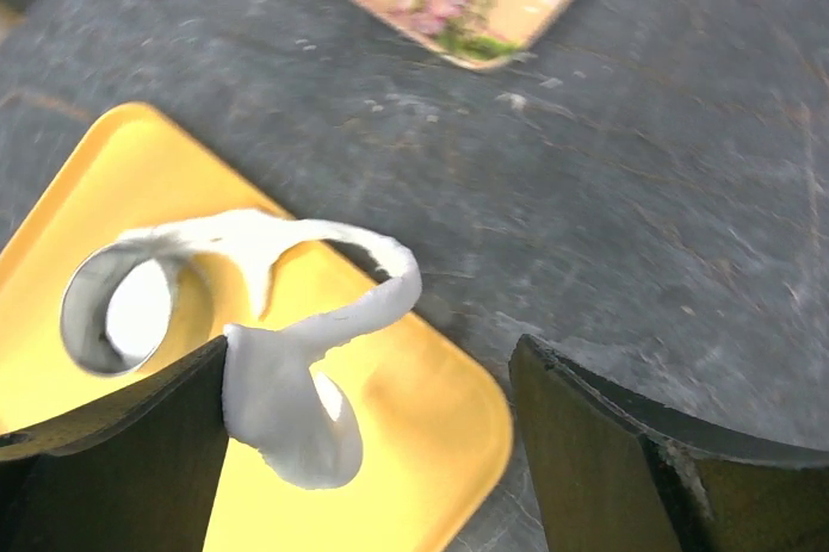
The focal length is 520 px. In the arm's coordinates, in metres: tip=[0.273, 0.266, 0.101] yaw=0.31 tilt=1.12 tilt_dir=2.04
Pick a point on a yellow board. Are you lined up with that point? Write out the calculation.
Yellow board: pixel (141, 178)
Where the gripper would land if lowered straight down: (436, 363)
Error right in the picture ≈ -0.177 m
Error up in the picture ≈ 0.113 m
Picture right, in the arm's axes = (cos(yaw), sin(yaw)) = (cos(0.31), sin(0.31)) = (0.952, 0.305)
Picture up, in the arm's axes = (-sin(yaw), cos(yaw)) = (-0.305, 0.952)
Move = error right × picture right + error up × picture up = -0.177 × (0.952, 0.305) + 0.113 × (-0.305, 0.952) = (-0.203, 0.054) m
New position = tip + move = (0.273, 0.266) + (-0.203, 0.054) = (0.070, 0.320) m
Length of the move = √((-0.203)² + 0.054²) = 0.210 m
Lined up (within 0.02 m)? 0.210 ≥ 0.02, so no
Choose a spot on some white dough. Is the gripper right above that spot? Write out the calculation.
White dough: pixel (141, 304)
Where the gripper would land if lowered straight down: (436, 363)
Error right in the picture ≈ -0.156 m
Error up in the picture ≈ 0.033 m
Picture right, in the arm's axes = (cos(yaw), sin(yaw)) = (cos(0.31), sin(0.31)) = (0.952, 0.305)
Picture up, in the arm's axes = (-sin(yaw), cos(yaw)) = (-0.305, 0.952)
Move = error right × picture right + error up × picture up = -0.156 × (0.952, 0.305) + 0.033 × (-0.305, 0.952) = (-0.159, -0.016) m
New position = tip + move = (0.273, 0.266) + (-0.159, -0.016) = (0.114, 0.250) m
Length of the move = √((-0.159)² + (-0.016)²) = 0.160 m
Lined up (within 0.02 m)? 0.160 ≥ 0.02, so no
